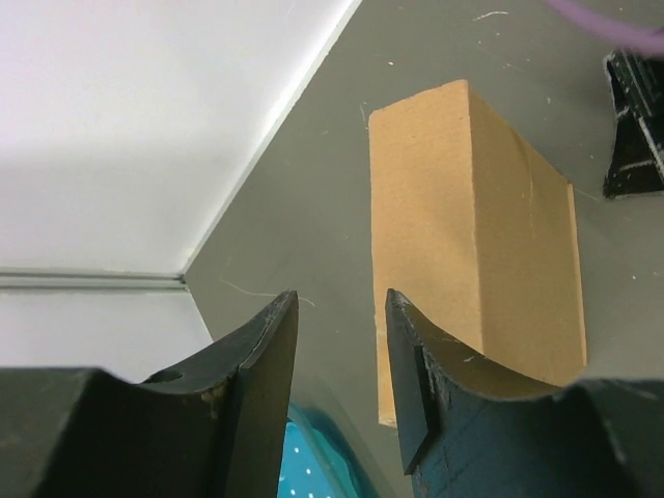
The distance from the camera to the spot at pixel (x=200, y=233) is eighty-two centimetres.
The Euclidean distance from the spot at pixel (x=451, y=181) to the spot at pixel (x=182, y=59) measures fifty-one centimetres.
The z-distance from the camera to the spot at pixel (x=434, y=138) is twenty-one centimetres.
